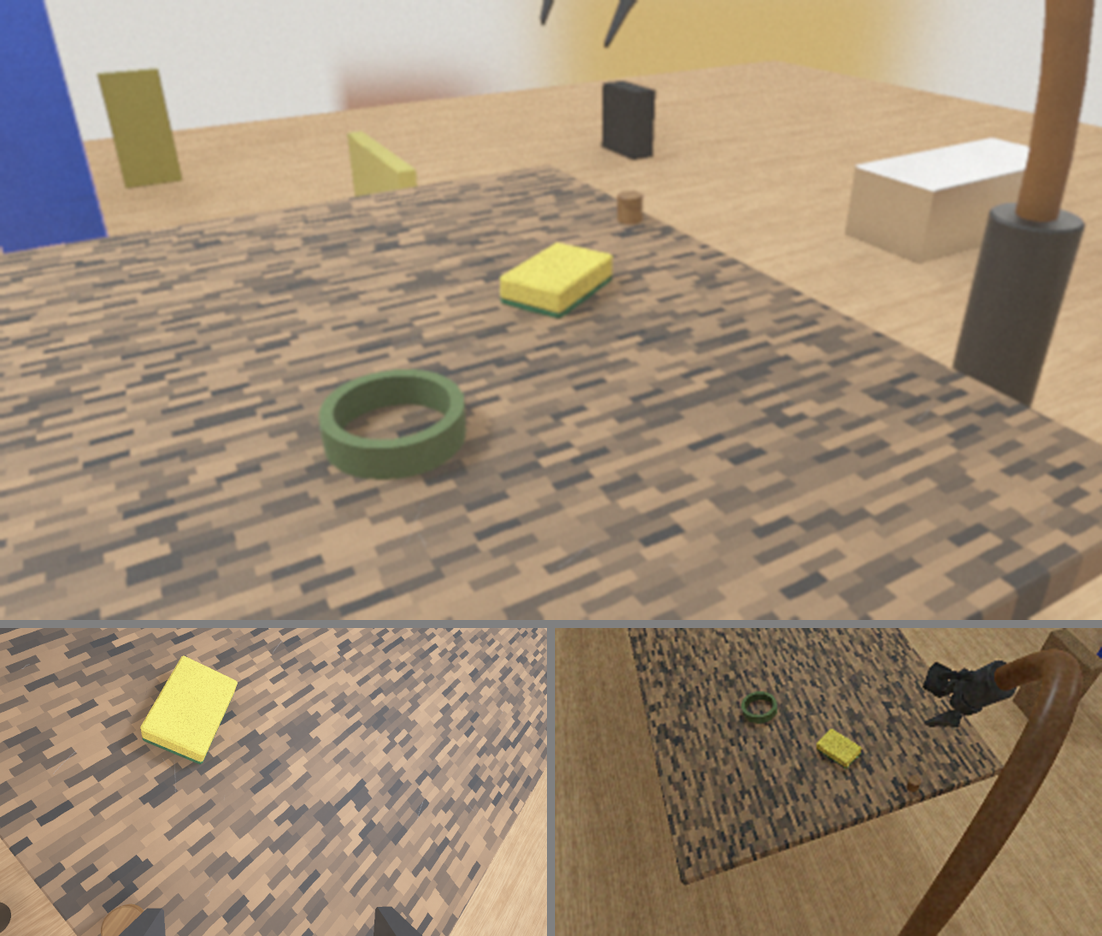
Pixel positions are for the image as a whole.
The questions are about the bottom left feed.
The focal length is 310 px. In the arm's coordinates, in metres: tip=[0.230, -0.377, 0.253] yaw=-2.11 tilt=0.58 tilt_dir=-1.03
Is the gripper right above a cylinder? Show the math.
Cylinder: at (119, 920)
Going straight down, the gripper lands at: (204, 901)
Error right in the image ≈ -0.064 m
Error up in the image ≈ -0.009 m
Image right, in the arm's axes = (cos(yaw), sin(yaw)) = (cos(-2.11), sin(-2.11)) = (-0.513, -0.858)
Image up, in the arm's axes = (-sin(yaw), cos(yaw)) = (0.858, -0.513)
Move = error right × image right + error up × image up = -0.064 × (-0.513, -0.858) + (-0.009) × (0.858, -0.513) = (0.025, 0.060) m
New position = tip + move = (0.230, -0.377) + (0.025, 0.060) = (0.255, -0.317) m
Distance to move = √(0.025² + 0.060²) = 0.065 m
Lined up (within 0.02 m)? 0.065 ≥ 0.02, so no
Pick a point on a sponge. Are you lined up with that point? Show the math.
Sponge: at (189, 710)
Going straight down, the gripper lands at: (204, 901)
Error right in the image ≈ -0.029 m
Error up in the image ≈ 0.177 m
Image right, in the arm's axes = (cos(yaw), sin(yaw)) = (cos(-2.11), sin(-2.11)) = (-0.513, -0.858)
Image up, in the arm's axes = (-sin(yaw), cos(yaw)) = (0.858, -0.513)
Move = error right × image right + error up × image up = -0.029 × (-0.513, -0.858) + 0.177 × (0.858, -0.513) = (0.167, -0.066) m
New position = tip + move = (0.230, -0.377) + (0.167, -0.066) = (0.397, -0.443) m
Distance to move = √(0.167² + (-0.066)²) = 0.180 m
Lined up (within 0.02 m)? 0.180 ≥ 0.02, so no
